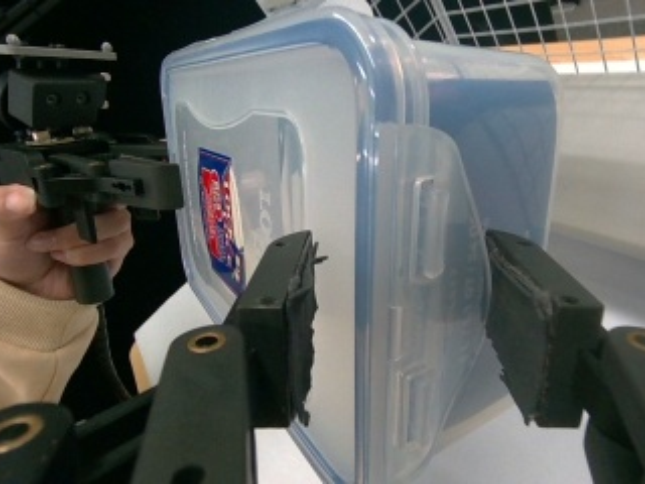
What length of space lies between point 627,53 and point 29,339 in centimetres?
51.8

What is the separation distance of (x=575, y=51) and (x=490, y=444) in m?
0.343

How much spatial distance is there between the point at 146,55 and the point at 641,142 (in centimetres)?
106.6

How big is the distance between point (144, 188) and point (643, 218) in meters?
0.281

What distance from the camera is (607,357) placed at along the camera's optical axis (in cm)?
6.4

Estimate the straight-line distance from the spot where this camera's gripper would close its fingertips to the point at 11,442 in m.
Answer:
0.081

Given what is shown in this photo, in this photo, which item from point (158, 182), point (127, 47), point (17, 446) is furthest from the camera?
point (127, 47)

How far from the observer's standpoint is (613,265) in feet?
0.814

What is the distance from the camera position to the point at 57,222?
30.9 cm

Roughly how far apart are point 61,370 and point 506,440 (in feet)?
1.111

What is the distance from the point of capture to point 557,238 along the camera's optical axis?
0.283 meters

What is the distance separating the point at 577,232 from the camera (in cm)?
26.7

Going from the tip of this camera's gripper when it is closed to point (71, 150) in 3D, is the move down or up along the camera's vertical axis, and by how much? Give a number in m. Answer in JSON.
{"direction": "up", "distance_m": 0.065}

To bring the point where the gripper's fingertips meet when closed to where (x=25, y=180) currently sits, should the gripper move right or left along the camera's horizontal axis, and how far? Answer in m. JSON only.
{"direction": "left", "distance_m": 0.183}

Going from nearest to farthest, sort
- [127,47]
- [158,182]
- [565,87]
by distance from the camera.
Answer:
[158,182] < [565,87] < [127,47]

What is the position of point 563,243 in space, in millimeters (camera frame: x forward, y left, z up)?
(279, -161, -1)

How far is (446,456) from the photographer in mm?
240

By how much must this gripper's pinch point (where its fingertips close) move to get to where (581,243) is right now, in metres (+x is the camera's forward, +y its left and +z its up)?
(0.160, -0.150, 0.008)

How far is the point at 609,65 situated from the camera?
0.335 metres

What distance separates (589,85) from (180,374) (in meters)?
0.391

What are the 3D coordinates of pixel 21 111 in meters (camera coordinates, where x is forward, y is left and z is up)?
(0.275, 0.178, 0.077)

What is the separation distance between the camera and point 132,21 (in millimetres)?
1024

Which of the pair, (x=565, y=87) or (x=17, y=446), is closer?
(x=17, y=446)

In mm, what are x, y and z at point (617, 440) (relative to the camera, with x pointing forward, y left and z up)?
(60, -43, -29)

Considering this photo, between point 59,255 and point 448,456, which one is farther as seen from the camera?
point 59,255

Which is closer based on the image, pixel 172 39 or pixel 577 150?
pixel 577 150

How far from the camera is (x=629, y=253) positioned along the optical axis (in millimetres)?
242
